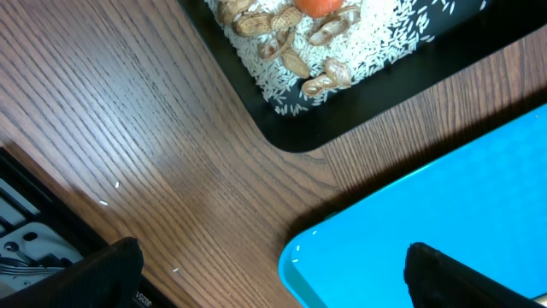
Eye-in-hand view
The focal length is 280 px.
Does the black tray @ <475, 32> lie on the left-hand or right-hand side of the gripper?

Hmm, right.

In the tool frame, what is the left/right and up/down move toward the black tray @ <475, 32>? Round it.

It's 13 cm right and 7 cm up.

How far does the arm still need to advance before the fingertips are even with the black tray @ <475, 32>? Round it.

12 cm.

